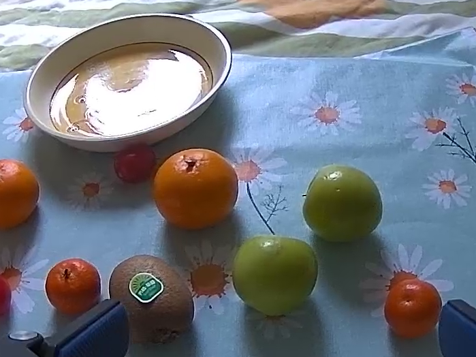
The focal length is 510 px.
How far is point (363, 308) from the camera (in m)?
0.328
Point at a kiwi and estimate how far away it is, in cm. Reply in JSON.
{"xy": [151, 298], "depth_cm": 29.6}
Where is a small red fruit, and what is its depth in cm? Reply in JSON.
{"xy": [134, 161], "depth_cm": 39.4}
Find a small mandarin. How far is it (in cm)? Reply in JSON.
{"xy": [413, 307], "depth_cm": 29.8}
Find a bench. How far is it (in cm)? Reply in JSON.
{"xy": [409, 93], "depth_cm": 47.9}
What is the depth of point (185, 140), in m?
0.435
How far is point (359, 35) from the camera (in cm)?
86.5
